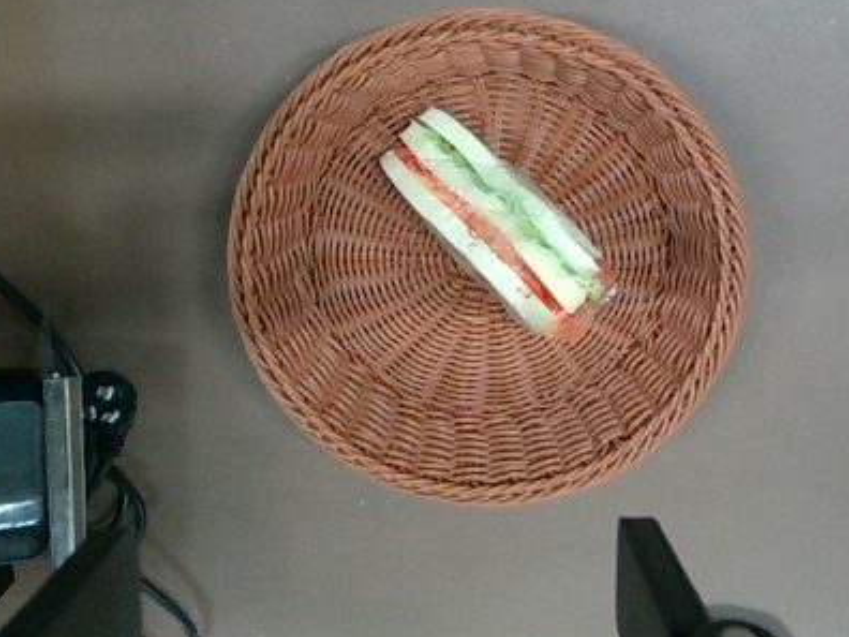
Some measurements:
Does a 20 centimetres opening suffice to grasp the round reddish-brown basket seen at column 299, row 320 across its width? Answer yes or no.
No.
